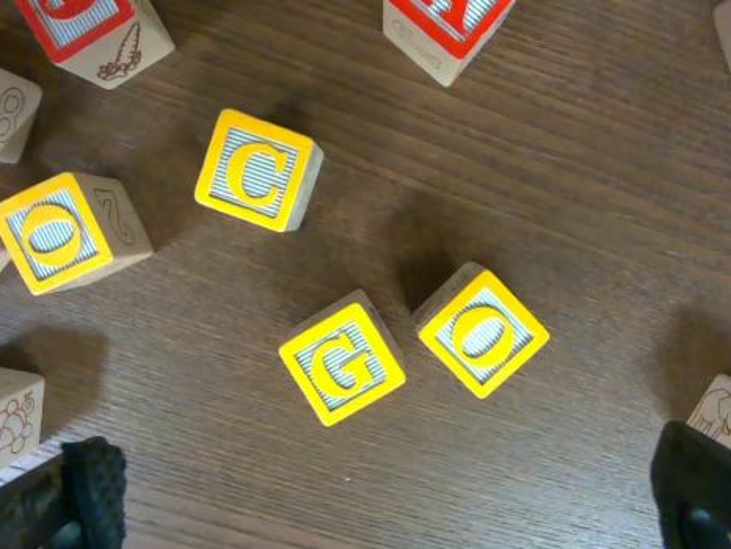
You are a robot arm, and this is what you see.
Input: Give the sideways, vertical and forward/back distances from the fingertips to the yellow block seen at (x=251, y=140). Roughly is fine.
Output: 35 mm to the left, 44 mm up, 85 mm forward
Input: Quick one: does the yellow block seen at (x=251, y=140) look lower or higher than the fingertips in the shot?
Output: higher
